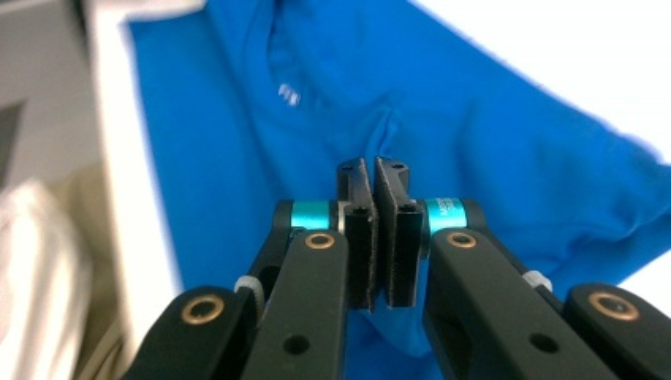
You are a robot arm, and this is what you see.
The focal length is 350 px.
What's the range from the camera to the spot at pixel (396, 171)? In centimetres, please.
10.0 cm
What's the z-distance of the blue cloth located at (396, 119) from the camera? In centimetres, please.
19.0 cm
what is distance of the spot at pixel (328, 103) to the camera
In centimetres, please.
20.4 cm
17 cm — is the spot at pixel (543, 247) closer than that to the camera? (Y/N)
Y
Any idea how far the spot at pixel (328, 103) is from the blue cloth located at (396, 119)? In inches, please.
1.7 in
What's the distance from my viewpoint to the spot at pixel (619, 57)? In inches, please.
8.6 in
